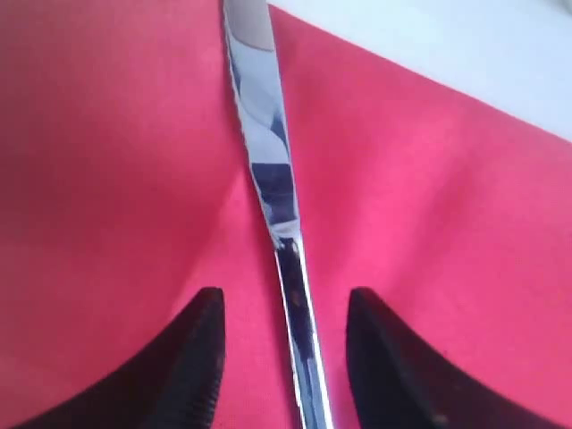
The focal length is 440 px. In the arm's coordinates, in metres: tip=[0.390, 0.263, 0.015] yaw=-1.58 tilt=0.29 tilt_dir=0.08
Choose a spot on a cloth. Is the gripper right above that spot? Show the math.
Cloth: pixel (435, 205)
Where the gripper would land: (289, 289)
Error right in the picture ≈ 0.050 m
Error up in the picture ≈ 0.029 m
Picture right, in the arm's axes = (cos(yaw), sin(yaw)) = (cos(-1.58), sin(-1.58)) = (-0.009, -1.000)
Picture up, in the arm's axes = (-sin(yaw), cos(yaw)) = (1.000, -0.009)
Move = error right · picture right + error up · picture up = 0.050 · (-0.009, -1.000) + 0.029 · (1.000, -0.009) = (0.029, -0.050) m
Target = tip + move = (0.390, 0.263) + (0.029, -0.050) = (0.419, 0.213) m
Length of the move = √(0.029² + (-0.050)²) = 0.058 m
Lined up (within 0.02 m)? 0.058 ≥ 0.02, so no
